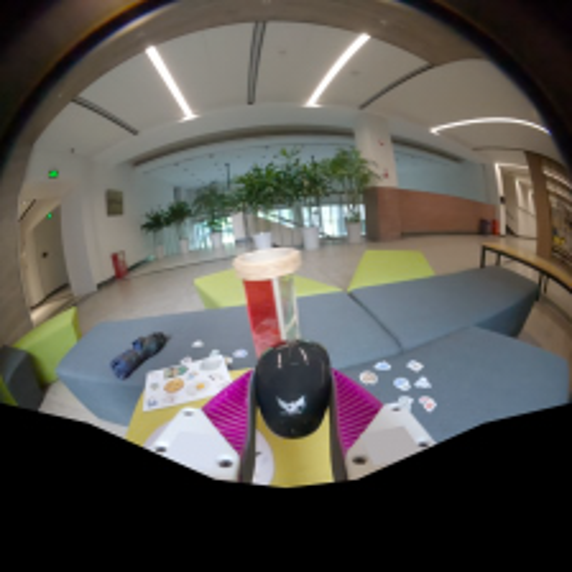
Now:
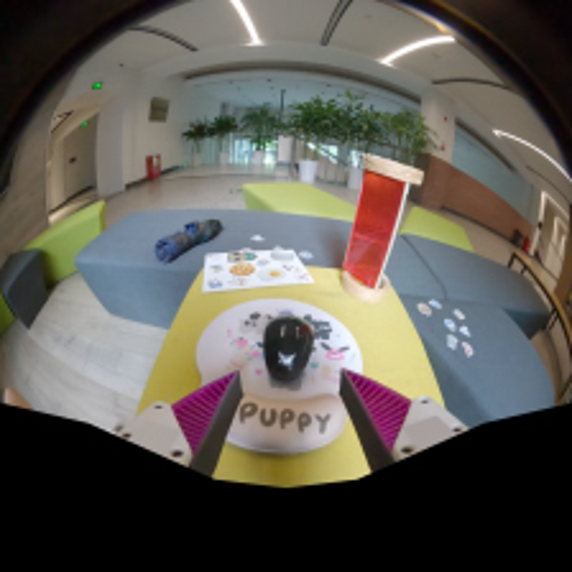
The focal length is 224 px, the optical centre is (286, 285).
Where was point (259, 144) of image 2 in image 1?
[214, 225]
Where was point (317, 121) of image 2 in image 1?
[261, 190]
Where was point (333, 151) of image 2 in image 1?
[285, 215]
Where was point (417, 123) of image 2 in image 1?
[355, 160]
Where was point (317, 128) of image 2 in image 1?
[262, 198]
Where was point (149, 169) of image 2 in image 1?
[116, 267]
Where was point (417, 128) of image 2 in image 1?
[356, 166]
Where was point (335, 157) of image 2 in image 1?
[288, 220]
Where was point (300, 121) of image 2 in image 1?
[244, 195]
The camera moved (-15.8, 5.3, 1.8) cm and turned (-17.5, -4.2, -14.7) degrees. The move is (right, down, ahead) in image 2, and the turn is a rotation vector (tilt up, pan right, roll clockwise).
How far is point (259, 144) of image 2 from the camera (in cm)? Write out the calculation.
Same point in image 1: (214, 225)
Lens distortion: too large to triangulate
Depth by eye: about 506.4 cm
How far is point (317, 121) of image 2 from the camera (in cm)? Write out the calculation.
Same point in image 1: (261, 190)
Lens distortion: too large to triangulate
Depth by eye: about 293.3 cm
